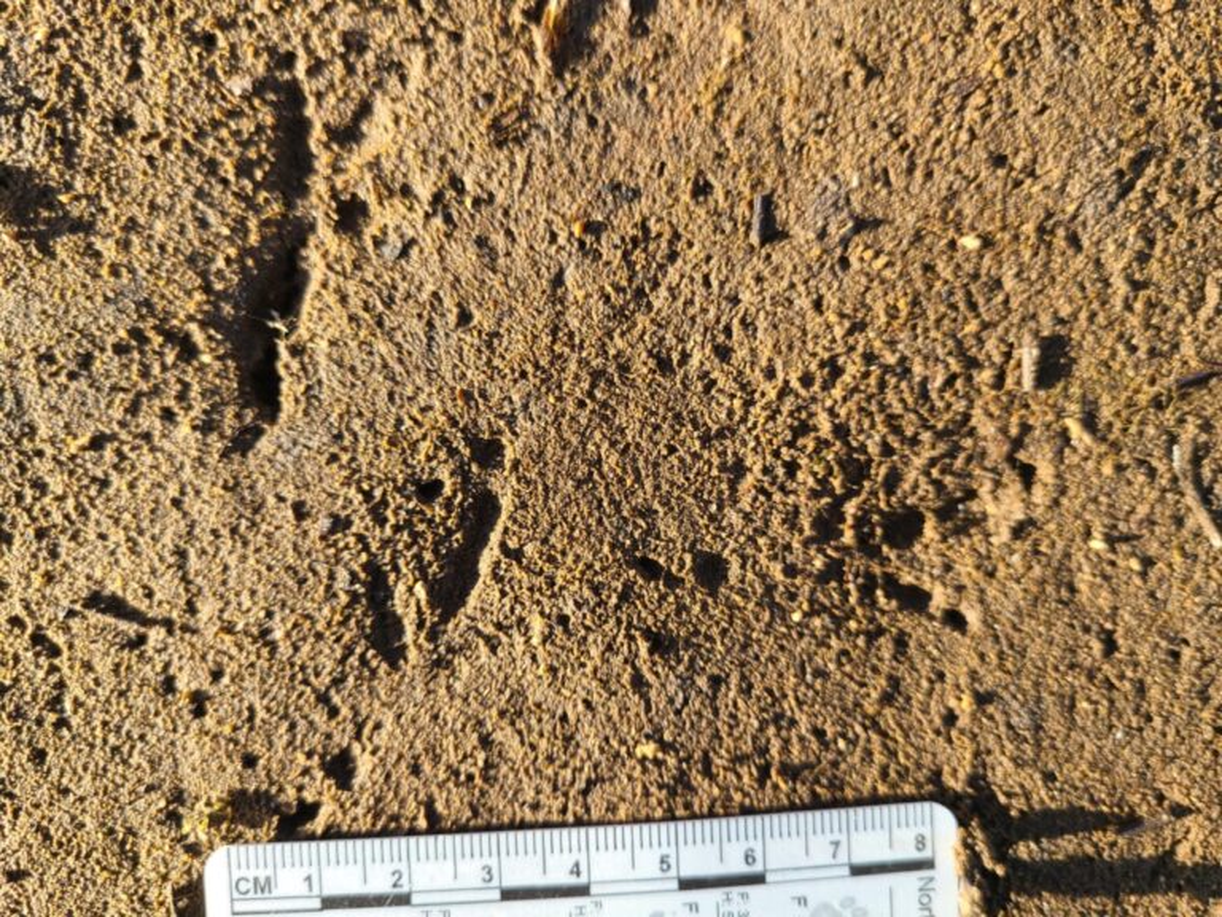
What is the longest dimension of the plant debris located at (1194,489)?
1.2 centimeters
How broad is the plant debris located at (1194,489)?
0.2 centimeters
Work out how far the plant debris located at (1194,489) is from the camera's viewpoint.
10.5 centimeters
